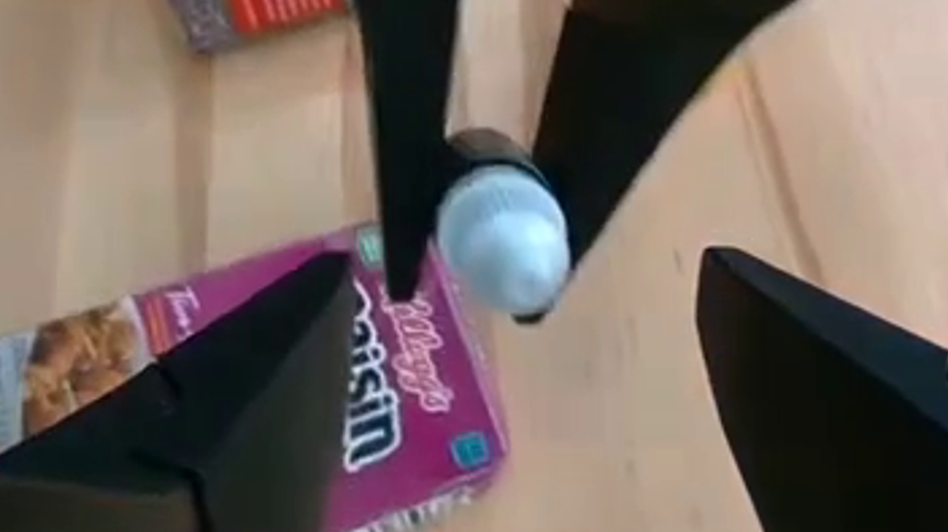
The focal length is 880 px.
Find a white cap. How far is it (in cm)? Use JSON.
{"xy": [501, 214], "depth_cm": 11.6}
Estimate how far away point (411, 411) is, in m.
0.21
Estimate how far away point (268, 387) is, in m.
0.07
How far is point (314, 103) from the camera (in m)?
0.30
